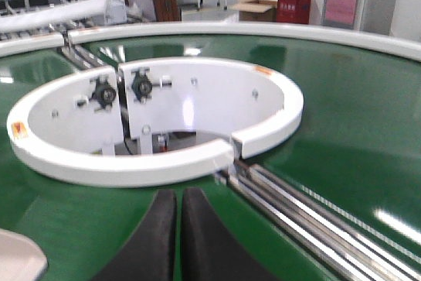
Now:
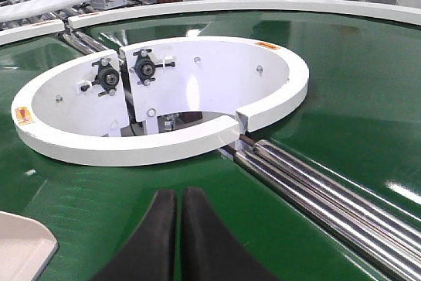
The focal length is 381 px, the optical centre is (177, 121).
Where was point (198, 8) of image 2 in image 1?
[197, 30]
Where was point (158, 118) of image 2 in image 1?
[153, 135]
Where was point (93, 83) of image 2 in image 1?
[90, 100]
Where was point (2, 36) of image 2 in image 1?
[1, 48]
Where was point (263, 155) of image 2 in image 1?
[255, 180]
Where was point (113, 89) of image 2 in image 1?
[110, 105]
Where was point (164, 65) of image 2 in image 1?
[161, 84]
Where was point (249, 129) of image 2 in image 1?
[243, 154]
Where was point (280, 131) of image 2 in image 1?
[274, 157]
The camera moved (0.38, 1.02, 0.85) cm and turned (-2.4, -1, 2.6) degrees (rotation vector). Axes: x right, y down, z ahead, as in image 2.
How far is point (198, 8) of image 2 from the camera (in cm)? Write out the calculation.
Match in image 1: (197, 30)
Lens distortion: small
Corrected for the turn = (197, 30) rotated by (2.4, 1, -2.6) degrees = (199, 12)
Shift in y = 12 - 8 = 4 px, too small to triangulate
Estimated depth ≈ 157.4 cm
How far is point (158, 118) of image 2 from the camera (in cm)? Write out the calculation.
Match in image 1: (153, 135)
Lens distortion: small
Corrected for the turn = (153, 135) rotated by (2.4, 1, -2.6) degrees = (160, 120)
Shift in x = 160 - 158 = 2 px, too small to triangulate
Estimated depth ≈ 120.3 cm
